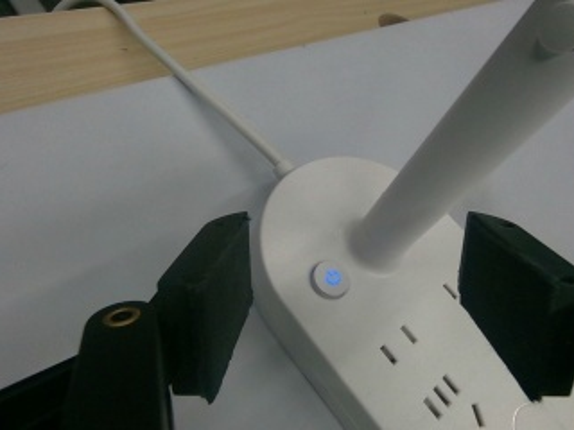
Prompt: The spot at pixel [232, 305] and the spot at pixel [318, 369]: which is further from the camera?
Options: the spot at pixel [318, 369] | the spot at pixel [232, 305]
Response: the spot at pixel [318, 369]

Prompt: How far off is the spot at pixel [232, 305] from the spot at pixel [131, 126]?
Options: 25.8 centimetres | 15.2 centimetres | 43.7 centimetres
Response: 15.2 centimetres

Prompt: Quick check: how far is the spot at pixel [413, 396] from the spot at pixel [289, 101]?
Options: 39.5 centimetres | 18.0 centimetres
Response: 18.0 centimetres

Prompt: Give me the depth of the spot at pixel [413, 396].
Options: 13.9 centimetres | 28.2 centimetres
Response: 13.9 centimetres

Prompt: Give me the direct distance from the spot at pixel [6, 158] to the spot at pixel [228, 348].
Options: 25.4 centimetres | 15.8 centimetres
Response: 15.8 centimetres

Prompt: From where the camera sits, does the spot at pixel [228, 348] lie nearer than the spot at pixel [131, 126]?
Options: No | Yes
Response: Yes

